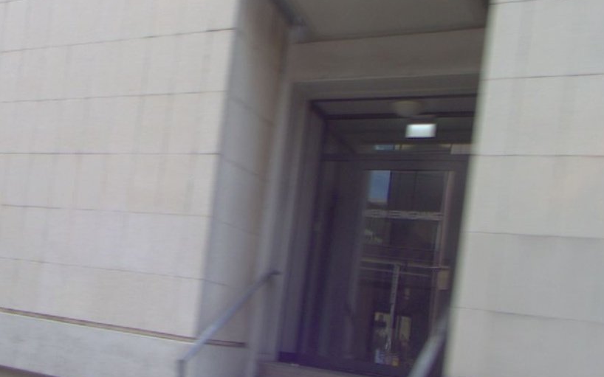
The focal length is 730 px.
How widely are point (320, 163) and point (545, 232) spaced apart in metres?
3.33

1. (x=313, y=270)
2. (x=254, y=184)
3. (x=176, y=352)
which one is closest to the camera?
(x=176, y=352)

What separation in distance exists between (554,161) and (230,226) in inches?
99.9

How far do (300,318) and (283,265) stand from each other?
0.83m

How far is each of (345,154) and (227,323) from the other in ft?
8.05

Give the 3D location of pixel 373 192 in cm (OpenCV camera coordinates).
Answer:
(101, 8, 1107)

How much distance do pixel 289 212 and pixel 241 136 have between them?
46.2 inches

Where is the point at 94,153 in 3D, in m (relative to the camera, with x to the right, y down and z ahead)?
(-1.88, -0.34, 6.57)

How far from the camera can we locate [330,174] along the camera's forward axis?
9.28m

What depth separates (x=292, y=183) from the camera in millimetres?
7461

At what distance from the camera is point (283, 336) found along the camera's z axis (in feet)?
24.6

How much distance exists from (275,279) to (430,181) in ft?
14.7

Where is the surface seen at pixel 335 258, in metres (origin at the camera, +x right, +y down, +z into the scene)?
(0.43, 0.87, 9.71)

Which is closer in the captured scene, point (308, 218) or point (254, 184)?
point (254, 184)

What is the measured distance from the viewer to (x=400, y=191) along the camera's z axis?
39.1 ft

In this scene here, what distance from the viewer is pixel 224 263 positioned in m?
6.31

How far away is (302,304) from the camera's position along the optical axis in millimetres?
7844

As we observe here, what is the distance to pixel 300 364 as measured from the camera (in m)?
7.63

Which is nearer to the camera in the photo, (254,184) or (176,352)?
(176,352)

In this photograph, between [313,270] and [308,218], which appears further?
[313,270]

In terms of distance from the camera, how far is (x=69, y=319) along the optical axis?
6327mm

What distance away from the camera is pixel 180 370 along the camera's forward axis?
535cm

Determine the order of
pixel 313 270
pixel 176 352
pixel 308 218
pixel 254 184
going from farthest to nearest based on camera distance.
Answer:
pixel 313 270, pixel 308 218, pixel 254 184, pixel 176 352
